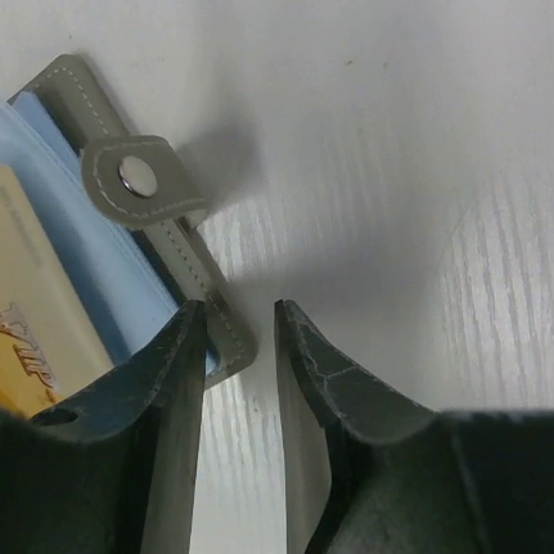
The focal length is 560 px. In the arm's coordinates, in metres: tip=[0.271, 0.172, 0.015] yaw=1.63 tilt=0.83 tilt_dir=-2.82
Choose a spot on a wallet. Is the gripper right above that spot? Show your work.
Wallet: at (112, 194)
Where the gripper would land: (245, 305)
Offset right in the image ≈ -0.017 m
Offset up in the image ≈ 0.031 m
Image right, in the arm's axes = (cos(yaw), sin(yaw)) = (cos(1.63), sin(1.63)) = (-0.059, 0.998)
Image up, in the arm's axes = (-sin(yaw), cos(yaw)) = (-0.998, -0.059)
Move = offset right × image right + offset up × image up = -0.017 × (-0.059, 0.998) + 0.031 × (-0.998, -0.059) = (-0.030, -0.019) m
Goal = tip + move = (0.271, 0.172) + (-0.030, -0.019) = (0.241, 0.153) m
Length of the move = √((-0.030)² + (-0.019)²) = 0.036 m
Lined up (within 0.02 m)? 0.036 ≥ 0.02, so no
